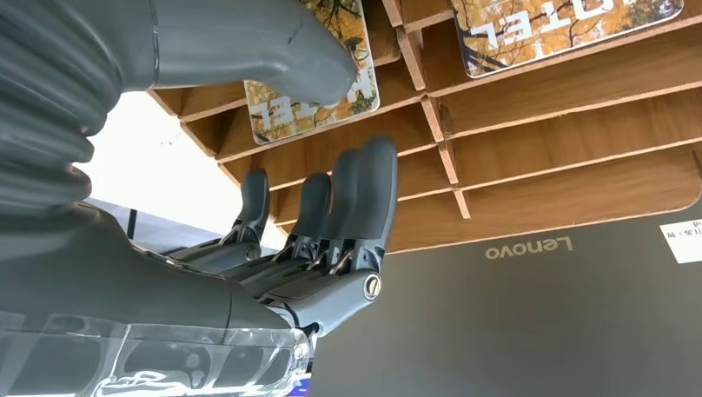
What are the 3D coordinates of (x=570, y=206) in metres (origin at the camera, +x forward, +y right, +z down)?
(0.167, 0.094, 0.003)

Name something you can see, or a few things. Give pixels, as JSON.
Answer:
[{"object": "key card", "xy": [302, 118]}]

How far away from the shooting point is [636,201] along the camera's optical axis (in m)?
0.157

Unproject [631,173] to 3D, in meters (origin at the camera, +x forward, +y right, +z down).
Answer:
(0.161, 0.116, -0.010)

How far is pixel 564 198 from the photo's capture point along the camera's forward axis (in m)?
0.169

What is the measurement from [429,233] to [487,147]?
50 millimetres

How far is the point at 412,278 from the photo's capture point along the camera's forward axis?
0.923ft

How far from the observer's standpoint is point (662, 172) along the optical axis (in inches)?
6.16

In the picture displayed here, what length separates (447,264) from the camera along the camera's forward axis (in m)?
0.275

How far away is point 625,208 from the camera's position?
0.158 meters

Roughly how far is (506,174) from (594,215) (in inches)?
1.70

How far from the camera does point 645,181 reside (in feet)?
0.518

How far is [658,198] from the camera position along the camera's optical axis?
154mm
